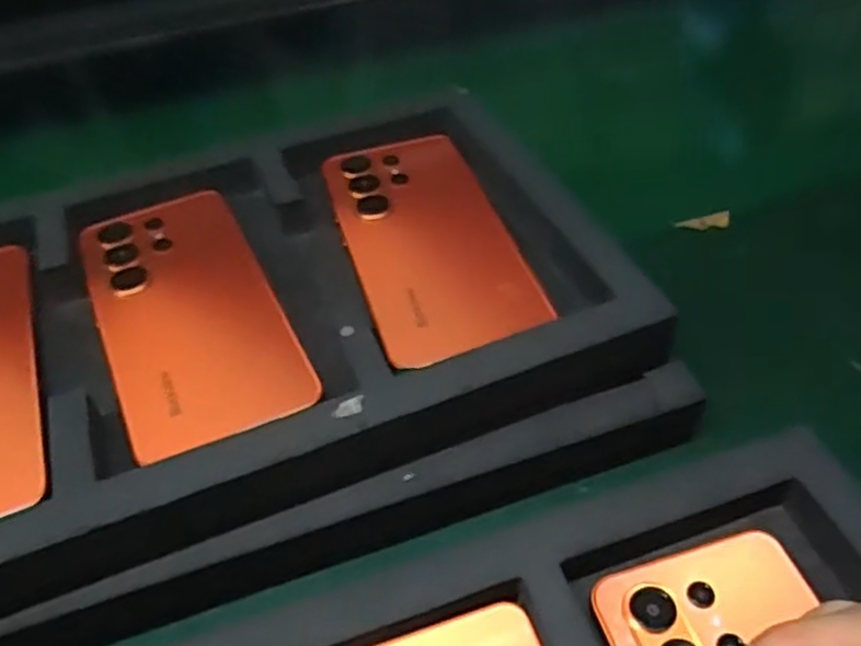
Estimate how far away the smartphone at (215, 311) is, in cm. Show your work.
Opposite edges: (158, 203), (236, 434)
Real size across the line of sight ≈ 11.4 cm
Size in pixels = √((236 - 158)² + (434 - 203)²) = 244 px
Focal length ≈ 760 px
Distance from the camera = focal length × real size / size in pixels = 760 × 11.4 / 244 = 35.5 cm
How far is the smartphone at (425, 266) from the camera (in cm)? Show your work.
Opposite edges: (400, 142), (476, 348)
Real size across the line of sight ≈ 11.0 cm
Size in pixels = √((476 - 400)² + (348 - 142)²) = 220 px
Distance from the camera = focal length × real size / size in pixels = 760 × 11.0 / 220 = 38.0 cm
